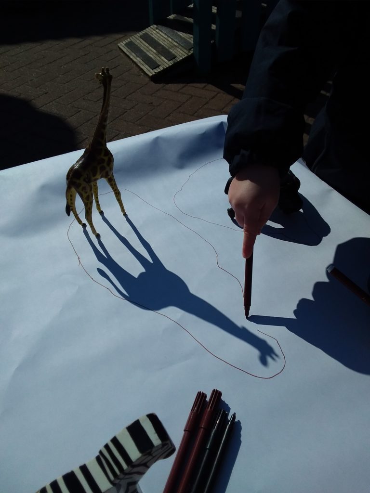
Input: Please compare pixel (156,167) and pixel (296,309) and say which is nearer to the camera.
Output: Pixel (296,309).
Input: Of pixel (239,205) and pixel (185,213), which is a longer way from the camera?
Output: Pixel (185,213).
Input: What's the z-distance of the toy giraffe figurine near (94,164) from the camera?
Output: 0.684 meters.
